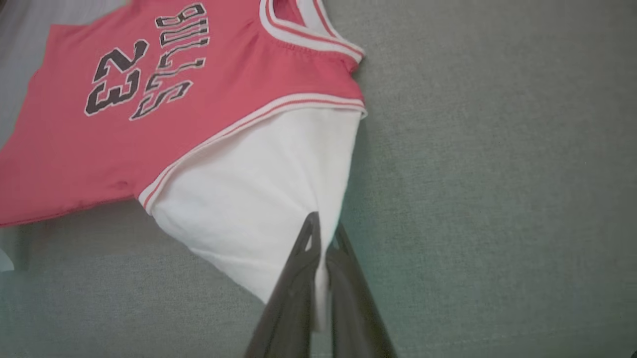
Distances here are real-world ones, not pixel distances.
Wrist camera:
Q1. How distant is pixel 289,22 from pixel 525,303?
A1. Approximately 27.3 cm.

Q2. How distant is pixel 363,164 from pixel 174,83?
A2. Approximately 19.6 cm.

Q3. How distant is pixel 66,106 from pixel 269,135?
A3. Approximately 29.6 cm.

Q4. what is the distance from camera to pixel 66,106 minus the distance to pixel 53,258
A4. Approximately 4.1 cm.

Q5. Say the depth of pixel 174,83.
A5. Approximately 23.0 cm.

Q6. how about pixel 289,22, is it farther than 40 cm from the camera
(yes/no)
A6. No.

